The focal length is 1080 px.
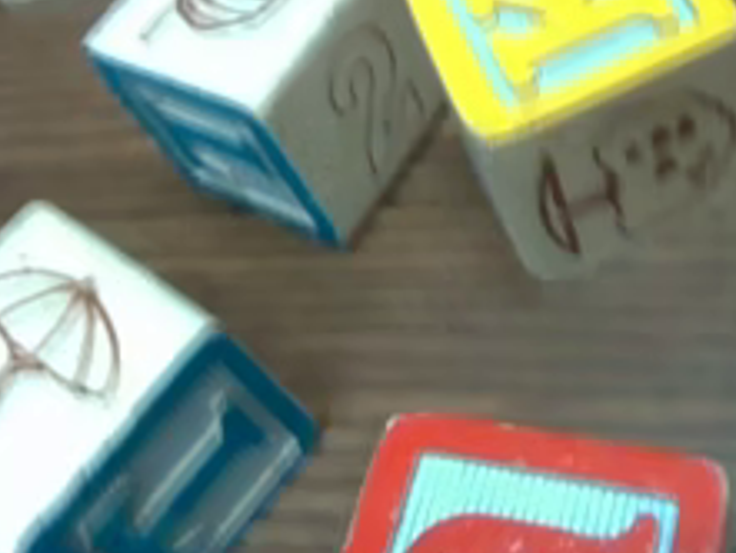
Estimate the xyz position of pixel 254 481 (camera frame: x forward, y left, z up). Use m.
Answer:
(0.126, 0.012, -0.023)

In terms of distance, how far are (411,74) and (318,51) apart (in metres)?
0.019

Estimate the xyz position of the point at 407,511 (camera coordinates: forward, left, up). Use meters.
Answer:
(0.091, -0.004, -0.020)

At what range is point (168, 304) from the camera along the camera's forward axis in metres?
0.112

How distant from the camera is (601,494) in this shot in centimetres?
8.7

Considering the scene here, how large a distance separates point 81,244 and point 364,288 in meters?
0.037

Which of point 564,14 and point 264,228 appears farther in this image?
point 264,228

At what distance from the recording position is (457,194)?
0.473 feet

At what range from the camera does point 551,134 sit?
0.109 meters

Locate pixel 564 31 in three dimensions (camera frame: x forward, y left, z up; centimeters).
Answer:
(11.2, -2.1, 2.6)

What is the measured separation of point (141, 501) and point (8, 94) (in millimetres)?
95

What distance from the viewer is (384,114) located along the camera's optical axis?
140mm

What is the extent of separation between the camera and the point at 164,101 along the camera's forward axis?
0.135 m

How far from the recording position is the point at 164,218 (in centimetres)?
15.9

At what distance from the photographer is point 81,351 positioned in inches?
4.41

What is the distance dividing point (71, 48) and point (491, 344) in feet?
0.309

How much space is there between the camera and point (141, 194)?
0.536 ft

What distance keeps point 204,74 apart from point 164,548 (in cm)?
5.2

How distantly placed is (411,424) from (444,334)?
0.039m

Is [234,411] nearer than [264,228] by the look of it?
Yes
